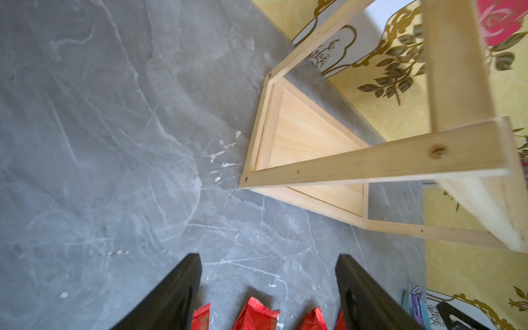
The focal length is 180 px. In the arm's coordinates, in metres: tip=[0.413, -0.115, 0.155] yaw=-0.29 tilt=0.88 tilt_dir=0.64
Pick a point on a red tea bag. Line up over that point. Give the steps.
Red tea bag: pixel (200, 315)
Spot straight below the gripper: (190, 228)
Gap right in the picture ≈ 0.013 m
Gap up in the picture ≈ -0.081 m
Picture right, in the arm's axes = (cos(yaw), sin(yaw)) = (cos(-0.29), sin(-0.29)) = (0.958, -0.286)
Picture up, in the arm's axes = (-sin(yaw), cos(yaw)) = (0.286, 0.958)
Move = gap right · picture right + gap up · picture up = 0.013 · (0.958, -0.286) + (-0.081) · (0.286, 0.958) = (-0.011, -0.081) m
Goal = tip + move = (0.413, -0.115) + (-0.011, -0.081) = (0.402, -0.196) m
Length of the move = √((-0.011)² + (-0.081)²) = 0.082 m
Lined up before moving (within 0.02 m)? 0.082 ≥ 0.02, so no
